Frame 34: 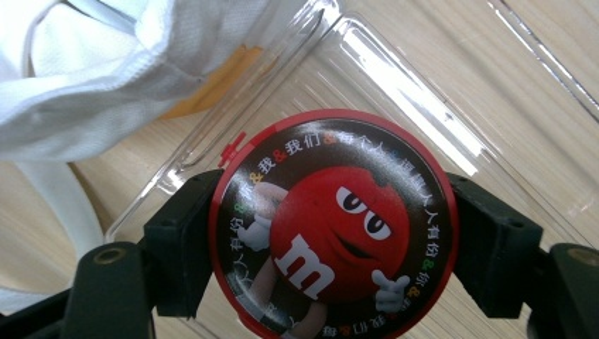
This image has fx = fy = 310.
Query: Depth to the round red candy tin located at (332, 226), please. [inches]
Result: 3 in.
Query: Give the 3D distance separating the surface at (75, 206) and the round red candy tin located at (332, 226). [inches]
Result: 7 in.
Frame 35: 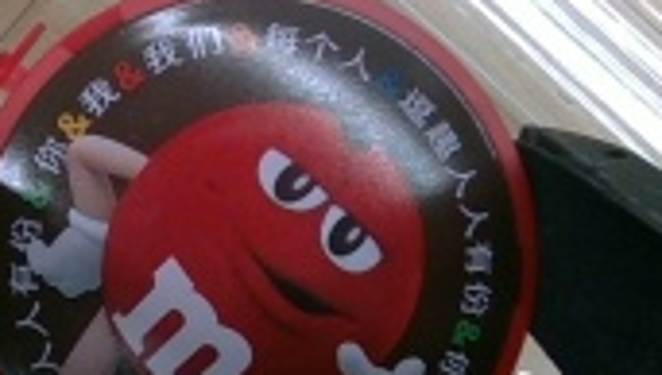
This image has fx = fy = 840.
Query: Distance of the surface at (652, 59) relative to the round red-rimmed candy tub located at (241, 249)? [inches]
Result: 5 in.
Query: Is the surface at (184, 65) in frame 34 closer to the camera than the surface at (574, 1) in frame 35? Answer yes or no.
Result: Yes.
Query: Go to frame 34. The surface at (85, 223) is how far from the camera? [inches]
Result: 7 in.
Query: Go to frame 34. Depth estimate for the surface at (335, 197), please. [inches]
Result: 3 in.
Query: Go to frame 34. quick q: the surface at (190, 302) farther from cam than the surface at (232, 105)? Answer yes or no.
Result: No.
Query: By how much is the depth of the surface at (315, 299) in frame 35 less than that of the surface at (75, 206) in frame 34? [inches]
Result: 4 in.
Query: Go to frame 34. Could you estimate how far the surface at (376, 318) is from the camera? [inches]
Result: 3 in.
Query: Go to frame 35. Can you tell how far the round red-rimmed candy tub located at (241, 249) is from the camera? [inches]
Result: 3 in.
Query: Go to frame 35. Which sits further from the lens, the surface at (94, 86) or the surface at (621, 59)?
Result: The surface at (621, 59).
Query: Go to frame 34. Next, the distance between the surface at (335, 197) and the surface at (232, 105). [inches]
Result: 5 in.
